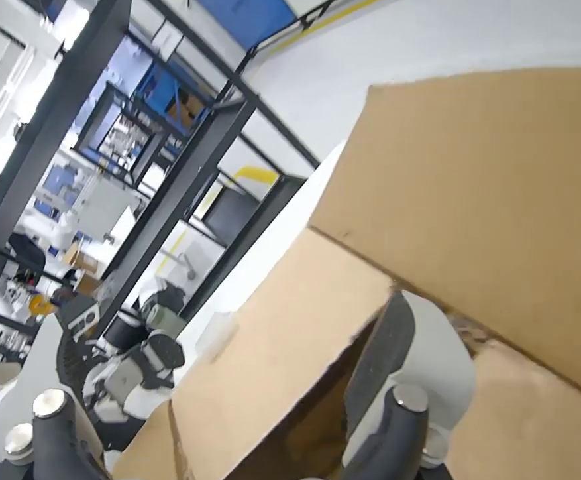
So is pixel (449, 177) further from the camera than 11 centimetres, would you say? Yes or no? Yes
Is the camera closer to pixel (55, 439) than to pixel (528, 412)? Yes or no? Yes
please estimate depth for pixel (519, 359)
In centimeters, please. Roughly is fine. 14 centimetres
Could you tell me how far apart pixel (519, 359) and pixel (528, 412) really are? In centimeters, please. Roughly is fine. 2 centimetres
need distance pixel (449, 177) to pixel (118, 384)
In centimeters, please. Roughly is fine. 40 centimetres
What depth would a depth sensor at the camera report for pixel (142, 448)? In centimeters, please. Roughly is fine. 29 centimetres
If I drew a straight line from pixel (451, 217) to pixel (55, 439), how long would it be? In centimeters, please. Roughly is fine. 20 centimetres
